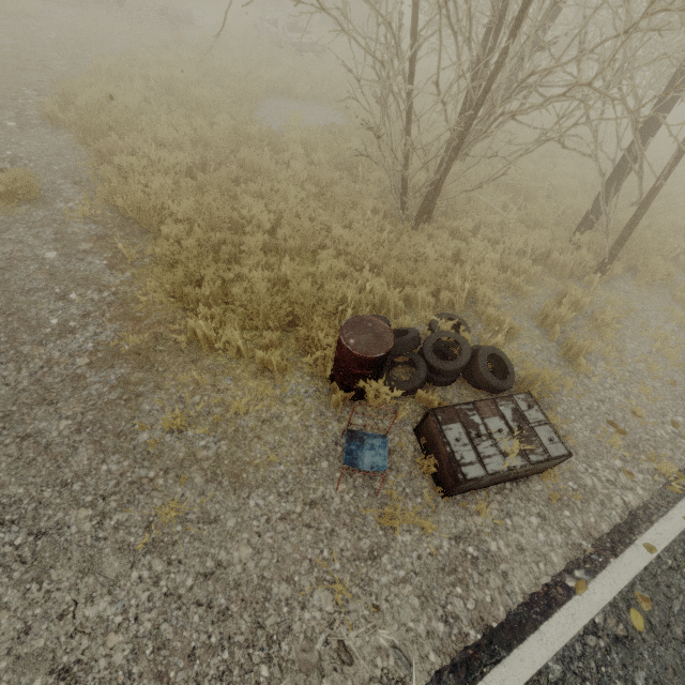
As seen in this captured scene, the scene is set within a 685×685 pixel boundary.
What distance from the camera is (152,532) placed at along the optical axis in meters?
2.93

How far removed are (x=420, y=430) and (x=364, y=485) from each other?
87cm

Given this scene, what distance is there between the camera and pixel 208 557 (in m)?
2.88

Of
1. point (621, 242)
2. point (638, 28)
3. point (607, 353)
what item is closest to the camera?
point (638, 28)

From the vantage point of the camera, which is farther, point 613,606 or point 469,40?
point 469,40

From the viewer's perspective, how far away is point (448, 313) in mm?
5055

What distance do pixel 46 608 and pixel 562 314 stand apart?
6460mm

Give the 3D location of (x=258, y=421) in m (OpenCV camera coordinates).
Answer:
(-0.91, 0.85, 3.72)

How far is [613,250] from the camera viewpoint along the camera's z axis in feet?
20.4

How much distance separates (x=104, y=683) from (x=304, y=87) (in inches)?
552

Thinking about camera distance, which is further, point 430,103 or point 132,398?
point 430,103

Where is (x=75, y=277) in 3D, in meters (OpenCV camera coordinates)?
(-3.81, -0.92, 4.89)

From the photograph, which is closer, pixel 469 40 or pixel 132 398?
pixel 132 398

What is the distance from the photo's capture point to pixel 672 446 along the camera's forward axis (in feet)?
14.1

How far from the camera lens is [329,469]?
3498 mm

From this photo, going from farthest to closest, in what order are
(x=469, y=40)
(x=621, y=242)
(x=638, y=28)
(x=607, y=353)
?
(x=621, y=242) > (x=607, y=353) > (x=469, y=40) > (x=638, y=28)

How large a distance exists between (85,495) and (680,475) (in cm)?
628

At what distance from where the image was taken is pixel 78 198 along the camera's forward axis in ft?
20.0

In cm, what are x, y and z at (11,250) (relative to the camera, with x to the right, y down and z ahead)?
(-486, -134, 503)

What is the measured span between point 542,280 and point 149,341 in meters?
6.55

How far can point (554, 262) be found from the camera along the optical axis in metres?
6.71

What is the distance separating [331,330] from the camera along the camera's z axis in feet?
13.8

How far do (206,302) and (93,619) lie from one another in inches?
136
